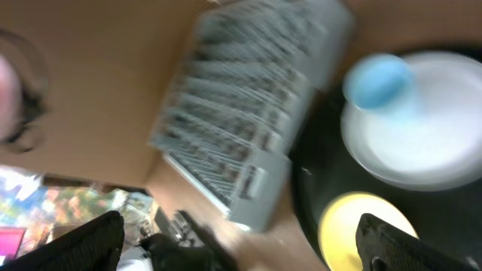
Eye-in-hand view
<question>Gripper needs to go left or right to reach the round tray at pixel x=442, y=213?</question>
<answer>Pretty sure it's right.</answer>
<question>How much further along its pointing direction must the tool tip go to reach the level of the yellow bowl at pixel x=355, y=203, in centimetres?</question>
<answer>Around 20.4 cm to go.</answer>
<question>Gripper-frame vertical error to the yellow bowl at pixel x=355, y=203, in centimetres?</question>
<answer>Move 16.1 cm down.</answer>
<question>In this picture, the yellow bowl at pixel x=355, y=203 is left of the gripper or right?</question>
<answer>The yellow bowl at pixel x=355, y=203? right.</answer>
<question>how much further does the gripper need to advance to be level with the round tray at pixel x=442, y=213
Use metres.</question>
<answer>That'd be 0.162 m.</answer>
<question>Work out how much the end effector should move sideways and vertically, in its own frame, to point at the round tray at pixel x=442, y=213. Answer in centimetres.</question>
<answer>It's 25.0 cm right and 14.1 cm down.</answer>
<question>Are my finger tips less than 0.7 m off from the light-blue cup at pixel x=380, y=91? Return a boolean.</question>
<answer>true</answer>
